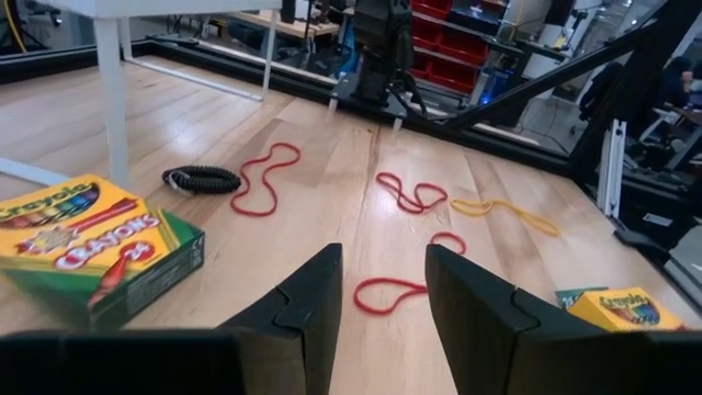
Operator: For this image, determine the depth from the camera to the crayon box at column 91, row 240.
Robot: Around 7.3 inches
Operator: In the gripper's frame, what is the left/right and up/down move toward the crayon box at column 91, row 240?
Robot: Left 5.9 inches / down 1.1 inches
